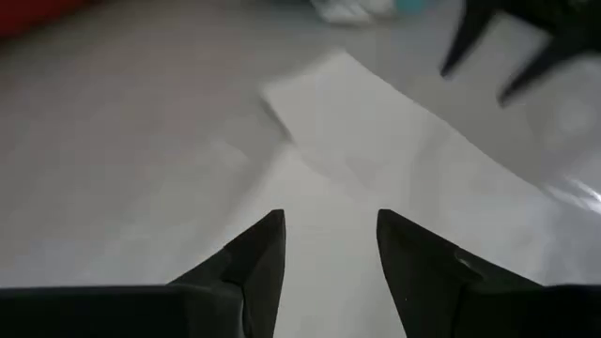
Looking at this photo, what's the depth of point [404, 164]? From the lens, point [404, 164] is about 30 cm away.
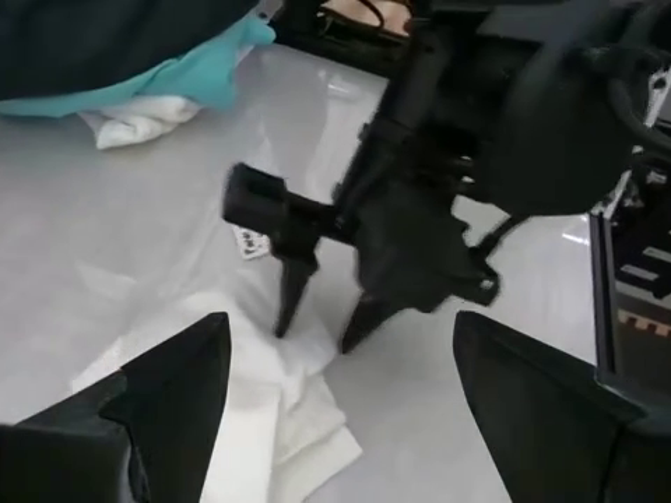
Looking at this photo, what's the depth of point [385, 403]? From the lens, point [385, 403] is about 32 cm away.
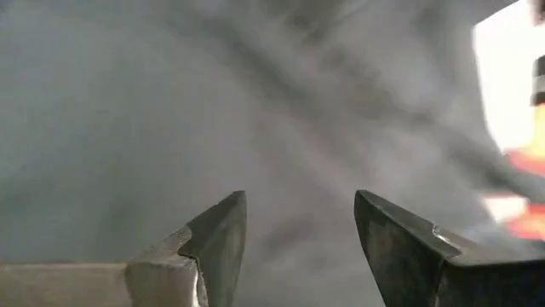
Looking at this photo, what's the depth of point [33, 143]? From the lens, point [33, 143] is about 12 cm away.
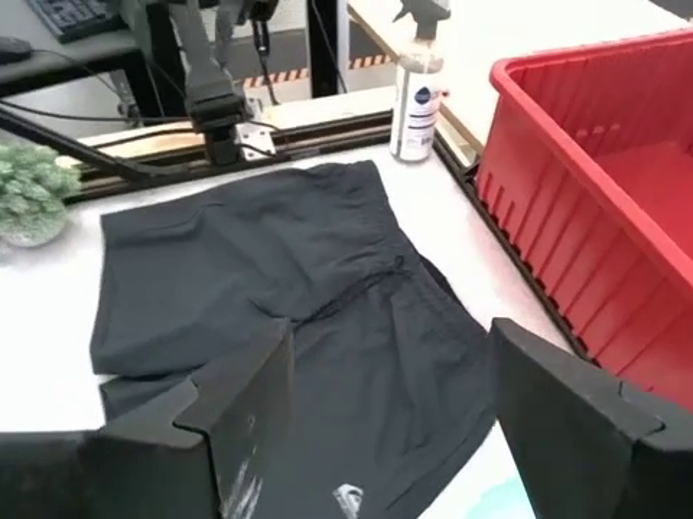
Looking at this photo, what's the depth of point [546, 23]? From the lens, point [546, 23] is about 109 cm away.
